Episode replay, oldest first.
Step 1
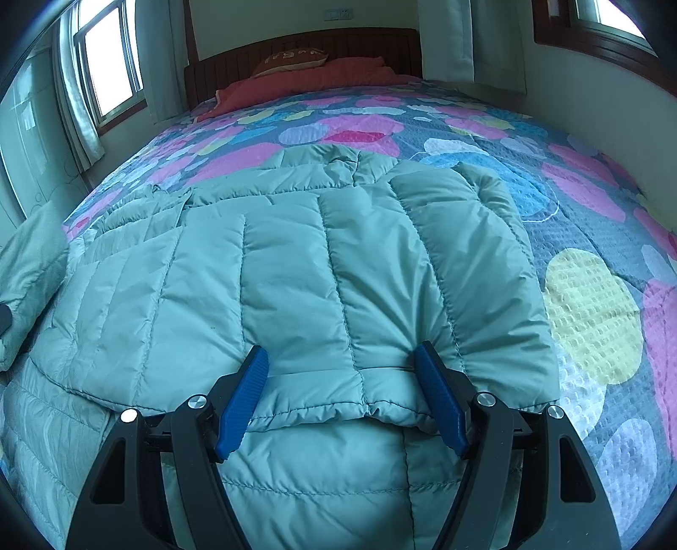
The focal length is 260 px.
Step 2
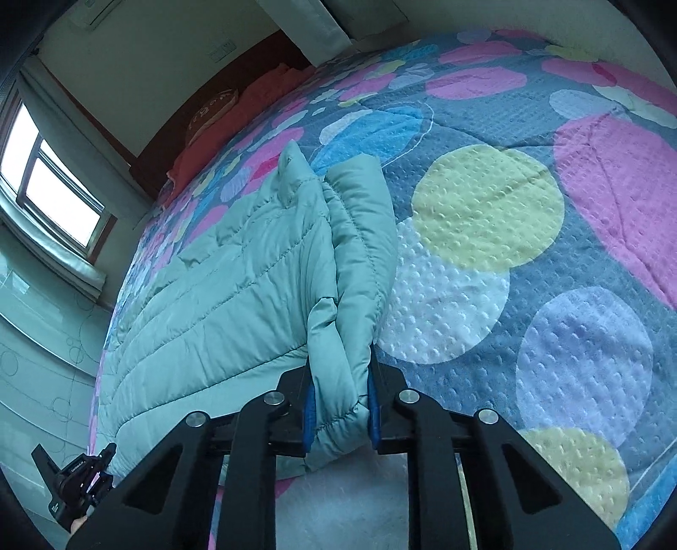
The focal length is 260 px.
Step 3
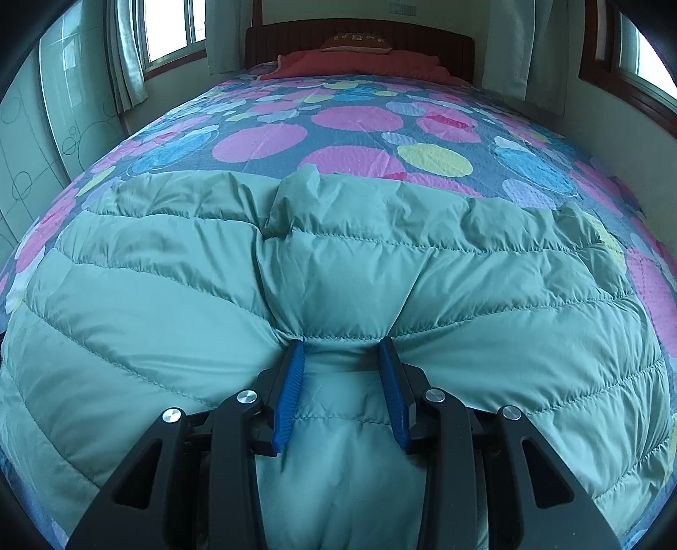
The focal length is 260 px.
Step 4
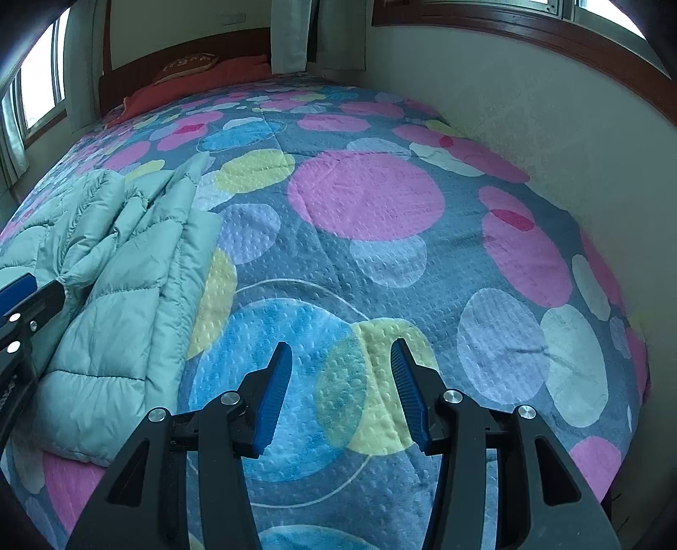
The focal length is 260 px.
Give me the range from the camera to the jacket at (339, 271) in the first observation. 0.130 meters
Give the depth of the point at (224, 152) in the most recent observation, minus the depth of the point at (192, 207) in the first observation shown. 0.112 meters
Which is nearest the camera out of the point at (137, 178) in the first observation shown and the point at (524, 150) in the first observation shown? the point at (524, 150) in the first observation shown
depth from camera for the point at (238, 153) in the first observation 0.338 meters
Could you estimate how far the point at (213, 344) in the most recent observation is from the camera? 0.149 meters
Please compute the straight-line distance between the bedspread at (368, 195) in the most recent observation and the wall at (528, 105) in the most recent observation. 0.376 meters
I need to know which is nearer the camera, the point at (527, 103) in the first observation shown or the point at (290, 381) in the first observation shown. the point at (290, 381) in the first observation shown
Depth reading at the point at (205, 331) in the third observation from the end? 0.179 meters
